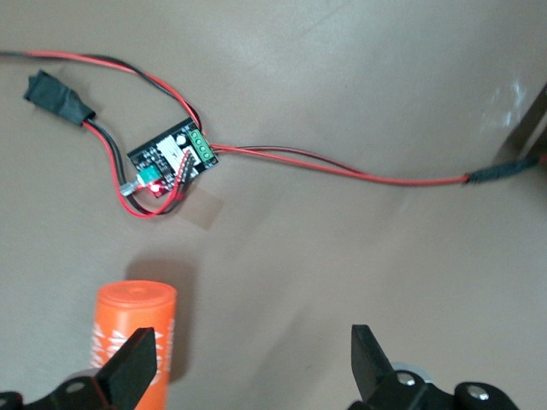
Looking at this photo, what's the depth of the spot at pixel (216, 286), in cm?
23.5 centimetres

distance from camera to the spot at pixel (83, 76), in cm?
21.5 centimetres

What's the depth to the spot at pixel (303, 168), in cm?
23.8 centimetres

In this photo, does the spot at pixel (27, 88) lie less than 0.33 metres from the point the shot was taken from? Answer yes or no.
yes

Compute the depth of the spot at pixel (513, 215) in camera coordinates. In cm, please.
26.2 centimetres

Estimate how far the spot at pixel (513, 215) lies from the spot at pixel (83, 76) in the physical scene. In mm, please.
332 millimetres

